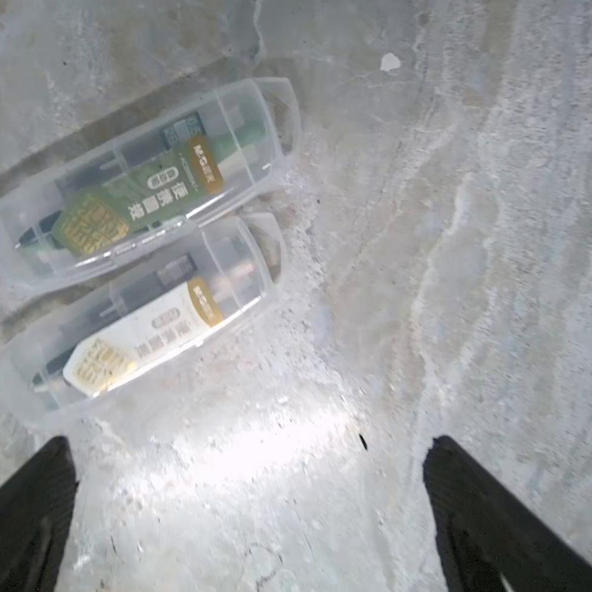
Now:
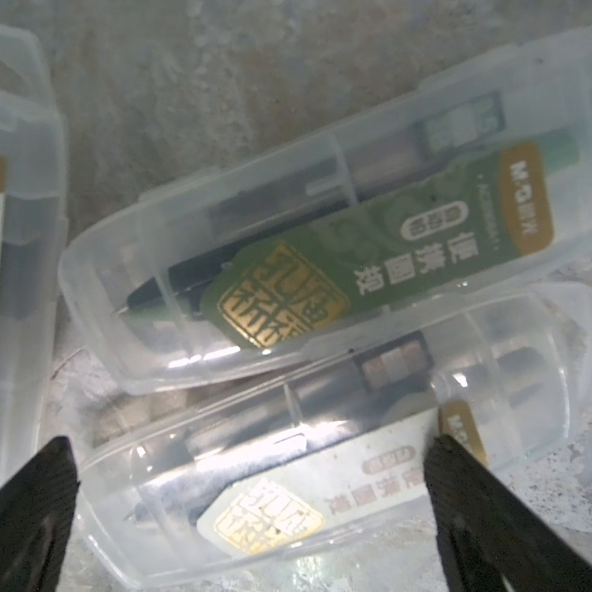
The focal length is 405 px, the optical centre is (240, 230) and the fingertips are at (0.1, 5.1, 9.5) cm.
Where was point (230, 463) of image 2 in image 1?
[77, 331]
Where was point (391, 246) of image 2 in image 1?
[144, 192]
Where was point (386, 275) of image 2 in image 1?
[144, 208]
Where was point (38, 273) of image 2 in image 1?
out of view
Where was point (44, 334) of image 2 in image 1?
out of view
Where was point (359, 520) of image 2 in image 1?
[156, 360]
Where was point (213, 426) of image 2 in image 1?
[70, 313]
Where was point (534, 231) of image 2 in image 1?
[213, 180]
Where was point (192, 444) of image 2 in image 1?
[59, 324]
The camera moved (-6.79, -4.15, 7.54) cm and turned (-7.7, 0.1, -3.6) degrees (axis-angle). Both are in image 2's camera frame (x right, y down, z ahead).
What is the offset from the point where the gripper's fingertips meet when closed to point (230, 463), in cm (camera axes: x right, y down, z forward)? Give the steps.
Match in image 1: (77, 331)
Lens distortion: small
Without the rotation = (77, 331) rotated by (7.7, -0.1, 3.6) degrees = (76, 265)
Parallax in y = 265 − 463 = -198 px
Pixels from centre = 265 − 230 = 35 px
Depth = (focal length × move down − pixels from centre × move ahead) ÷ parallax = (405 × (-4.15) − 35 × 7.54) ÷ (-198) = (-1680.75 − 263.9) ÷ (-198) = -1944.65 ÷ (-198) = 9.8 cm
Right of the camera ≈ -0.3 cm
Down from the camera ≈ 5.3 cm
From the fingertips = (right, down, depth) − fingertips = (-0.3, 5.3, 9.8) − (0.1, 5.1, 9.5) = (-0.4, 0.2, 0.3) cm
Between the fingers? yes
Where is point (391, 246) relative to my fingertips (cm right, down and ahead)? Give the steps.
Match in image 1: (144, 192)
Lens distortion: small
Without the rotation = (144, 192) rotated by (7.7, -0.1, 3.6) degrees = (145, 130)
Parallax in x = 145 − 391 = -246 px
Pixels from centre = 145 − 240 = -95 px
Depth = (focal length × move right − pixels from centre × move ahead) ÷ parallax = (405 × (-6.79) − (-95) × 7.54) ÷ (-246) = (-2749.95 − (-716.3)) ÷ (-246) = -2033.65 ÷ (-246) = 8.3 cm
Right of the camera = (x − centre x) × depth ÷ focal length = (391 − 240) × 8.3 ÷ 405 = 3.1 cm
Down from the camera = (y − centre y) × depth ÷ focal length = (246 − 230) × 8.3 ÷ 405 = 0.3 cm
From the fingertips = (right, down, depth) − fingertips = (3.1, 0.3, 8.3) − (0.1, 5.1, 9.5) = (3.0, -4.8, -1.2) cm
Between the fingers? no
